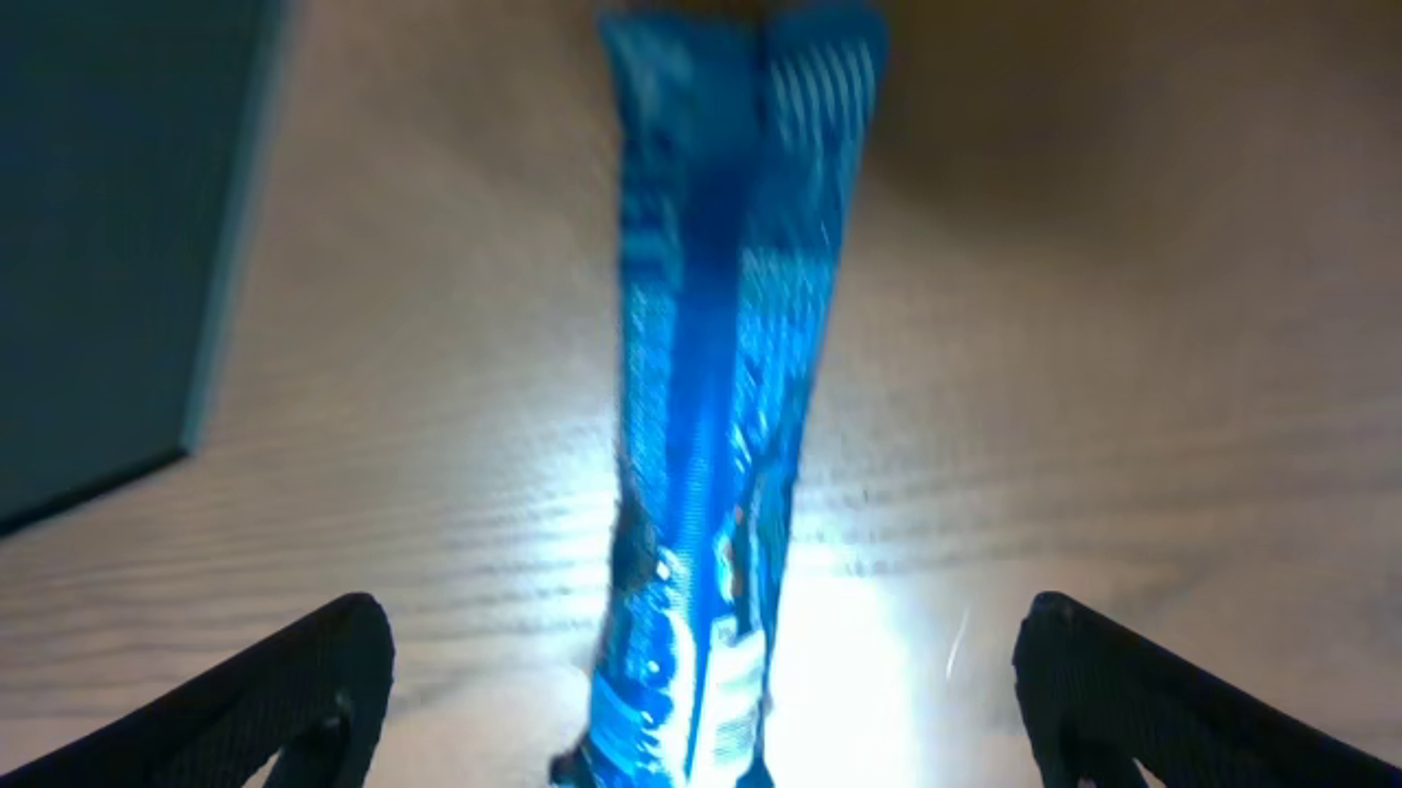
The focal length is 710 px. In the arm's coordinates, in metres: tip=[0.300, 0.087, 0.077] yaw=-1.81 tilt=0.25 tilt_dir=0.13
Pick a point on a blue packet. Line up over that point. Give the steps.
Blue packet: at (748, 99)
Spot straight below the gripper: (716, 520)
Gap right in the picture ≈ 0.004 m
Gap up in the picture ≈ 0.079 m
Picture right, in the arm's axes = (cos(yaw), sin(yaw)) = (cos(-1.81), sin(-1.81)) = (-0.237, -0.972)
Picture up, in the arm's axes = (-sin(yaw), cos(yaw)) = (0.972, -0.237)
Move = gap right * picture right + gap up * picture up = 0.004 * (-0.237, -0.972) + 0.079 * (0.972, -0.237) = (0.076, -0.023) m
New position = tip + move = (0.300, 0.087) + (0.076, -0.023) = (0.376, 0.064) m
Distance to move = sqrt(0.076^2 + (-0.023)^2) = 0.079 m
Already lined up (within 0.02 m)? 0.079 >= 0.02, so no
